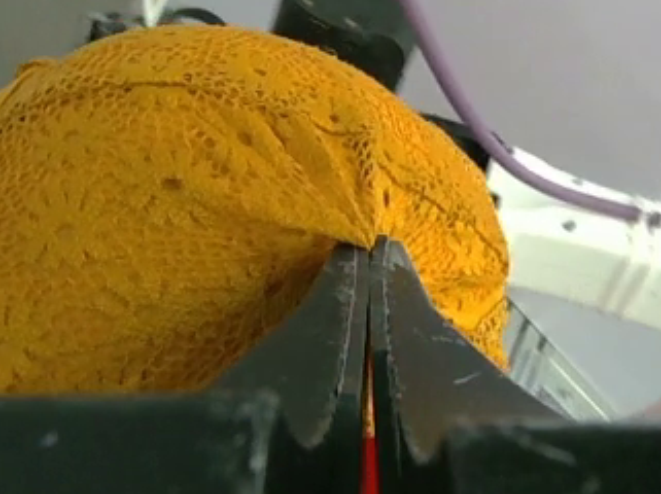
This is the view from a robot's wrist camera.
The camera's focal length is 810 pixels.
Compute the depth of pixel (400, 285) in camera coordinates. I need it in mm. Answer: about 118 millimetres
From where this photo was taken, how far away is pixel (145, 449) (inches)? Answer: about 1.4 inches
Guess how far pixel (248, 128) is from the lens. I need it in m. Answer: about 0.138 metres
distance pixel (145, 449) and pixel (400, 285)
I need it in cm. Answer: about 8.5 centimetres
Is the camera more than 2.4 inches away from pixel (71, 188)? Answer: yes
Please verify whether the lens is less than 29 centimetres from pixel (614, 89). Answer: no
